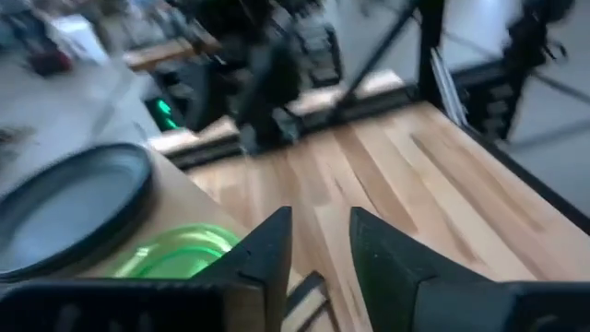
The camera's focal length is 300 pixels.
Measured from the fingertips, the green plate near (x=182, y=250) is 0.224 metres away.
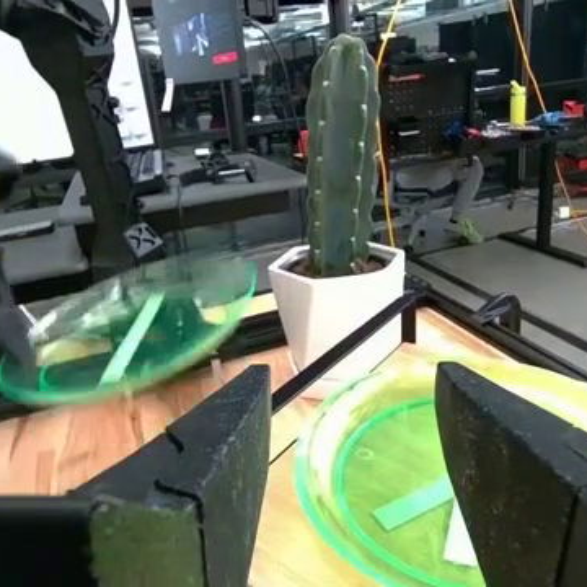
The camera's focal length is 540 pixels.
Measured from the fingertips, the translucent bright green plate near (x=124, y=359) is 0.266 metres away.
